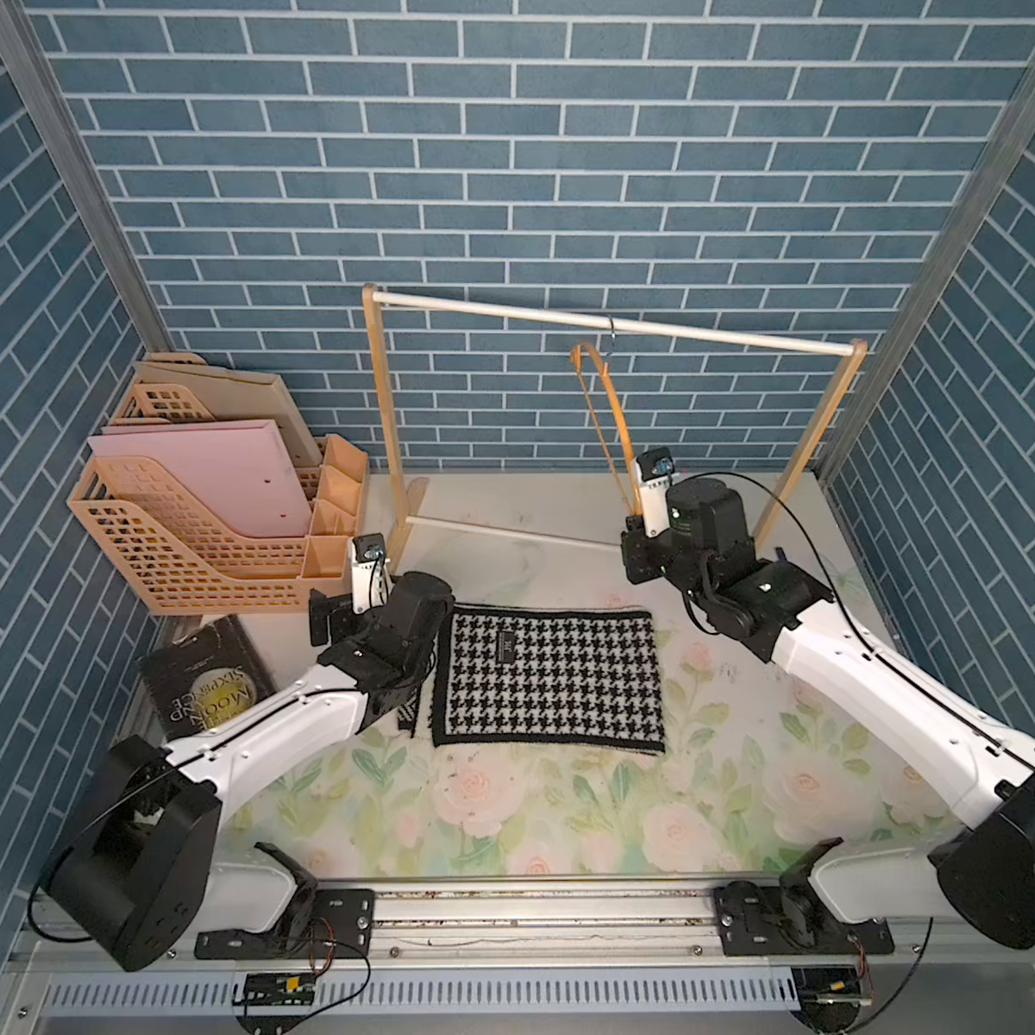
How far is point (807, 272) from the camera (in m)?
0.962
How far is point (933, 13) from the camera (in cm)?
72.4
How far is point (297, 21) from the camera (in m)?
0.723
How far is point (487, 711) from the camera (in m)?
0.905
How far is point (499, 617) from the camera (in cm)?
99.6
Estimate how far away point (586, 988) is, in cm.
71.7
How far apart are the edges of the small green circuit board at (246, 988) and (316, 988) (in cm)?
8.2
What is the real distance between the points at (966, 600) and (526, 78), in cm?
91.5
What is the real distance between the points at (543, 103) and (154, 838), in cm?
86.4
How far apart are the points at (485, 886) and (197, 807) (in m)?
0.490
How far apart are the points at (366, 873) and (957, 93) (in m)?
1.214
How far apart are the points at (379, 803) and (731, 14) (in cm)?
104.3
